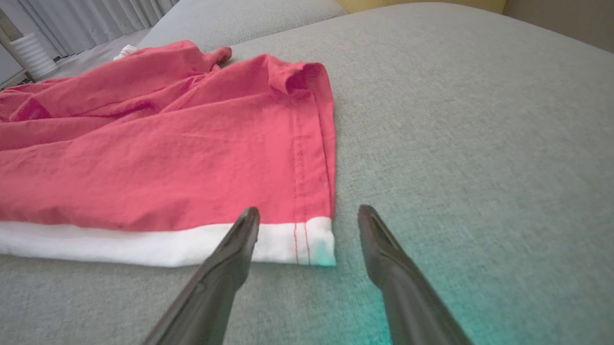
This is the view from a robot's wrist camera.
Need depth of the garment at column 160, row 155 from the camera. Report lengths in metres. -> 0.153 meters
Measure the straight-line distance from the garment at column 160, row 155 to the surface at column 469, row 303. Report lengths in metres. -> 0.177 meters
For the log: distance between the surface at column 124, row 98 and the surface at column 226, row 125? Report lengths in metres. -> 0.100 meters
